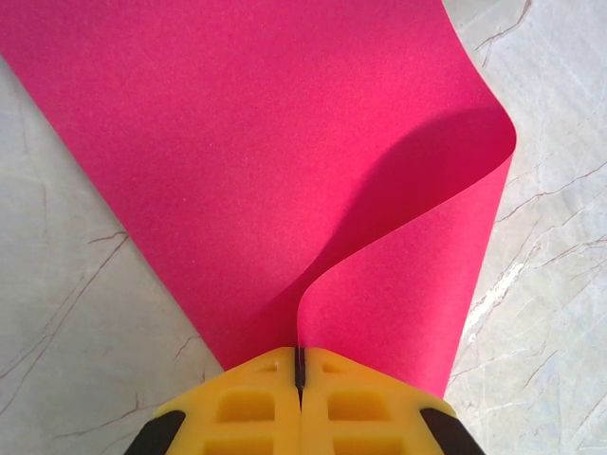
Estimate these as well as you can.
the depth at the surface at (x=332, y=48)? ~3.4 in.
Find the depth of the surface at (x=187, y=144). ~3.1 in.
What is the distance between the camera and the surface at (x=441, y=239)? ~4.2 in.
